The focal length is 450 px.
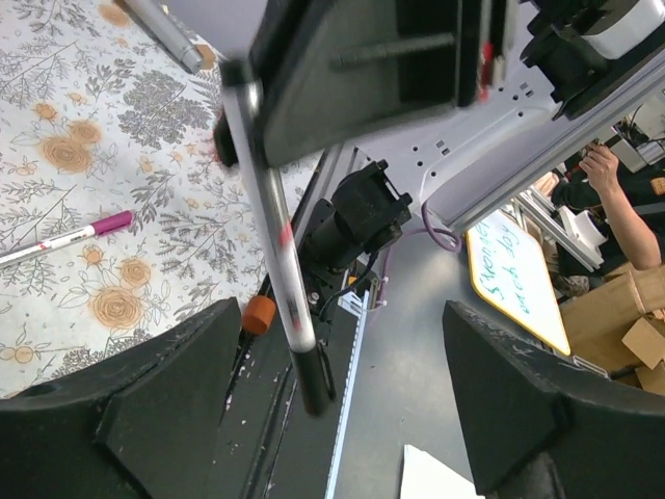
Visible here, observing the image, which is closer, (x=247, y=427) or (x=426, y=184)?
(x=247, y=427)

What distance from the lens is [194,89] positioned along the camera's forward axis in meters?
0.633

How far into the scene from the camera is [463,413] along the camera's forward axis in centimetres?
12.6

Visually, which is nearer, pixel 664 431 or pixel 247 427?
pixel 664 431

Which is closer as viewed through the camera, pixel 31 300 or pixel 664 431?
pixel 664 431

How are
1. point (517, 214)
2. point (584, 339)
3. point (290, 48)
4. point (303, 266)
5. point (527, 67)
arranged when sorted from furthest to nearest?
1. point (584, 339)
2. point (517, 214)
3. point (303, 266)
4. point (527, 67)
5. point (290, 48)

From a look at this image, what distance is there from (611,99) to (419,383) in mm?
534

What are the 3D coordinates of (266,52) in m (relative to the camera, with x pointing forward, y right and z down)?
(0.129, -0.019, -0.057)

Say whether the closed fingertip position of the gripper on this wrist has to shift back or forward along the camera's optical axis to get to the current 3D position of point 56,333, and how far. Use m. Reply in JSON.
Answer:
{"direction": "forward", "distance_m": 0.201}

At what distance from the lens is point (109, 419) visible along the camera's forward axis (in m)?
0.072

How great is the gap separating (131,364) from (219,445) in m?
0.323

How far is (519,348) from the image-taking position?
10.0 centimetres

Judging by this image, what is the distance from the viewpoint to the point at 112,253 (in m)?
0.417

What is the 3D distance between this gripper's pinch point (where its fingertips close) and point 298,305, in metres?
0.014

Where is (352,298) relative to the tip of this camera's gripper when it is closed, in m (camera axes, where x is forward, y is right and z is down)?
(0.436, 0.025, 0.044)

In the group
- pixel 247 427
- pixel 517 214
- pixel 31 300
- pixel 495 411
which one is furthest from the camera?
pixel 517 214

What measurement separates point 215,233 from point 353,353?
0.212 metres

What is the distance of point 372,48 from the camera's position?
0.134 metres

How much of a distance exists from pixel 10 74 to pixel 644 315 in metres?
3.298

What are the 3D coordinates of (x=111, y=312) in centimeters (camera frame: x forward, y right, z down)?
(38.5, -18.9, 5.4)

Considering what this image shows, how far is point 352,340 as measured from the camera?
0.540 metres

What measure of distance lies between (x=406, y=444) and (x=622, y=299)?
291.6 cm

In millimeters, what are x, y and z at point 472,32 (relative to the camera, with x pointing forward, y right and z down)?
(145, 46, -71)

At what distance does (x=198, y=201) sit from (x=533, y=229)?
1069 millimetres

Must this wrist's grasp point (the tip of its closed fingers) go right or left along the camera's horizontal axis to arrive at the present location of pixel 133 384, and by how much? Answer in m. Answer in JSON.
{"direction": "left", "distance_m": 0.038}

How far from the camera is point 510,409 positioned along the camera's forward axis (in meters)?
0.089

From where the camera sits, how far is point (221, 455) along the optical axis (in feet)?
1.223
